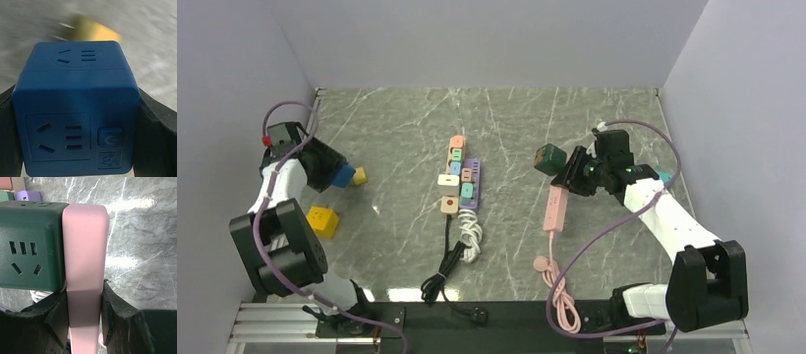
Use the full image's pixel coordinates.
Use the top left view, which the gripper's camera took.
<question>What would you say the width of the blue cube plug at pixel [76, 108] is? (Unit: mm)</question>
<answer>56 mm.</answer>
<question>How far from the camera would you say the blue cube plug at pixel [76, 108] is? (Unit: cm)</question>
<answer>10 cm.</answer>
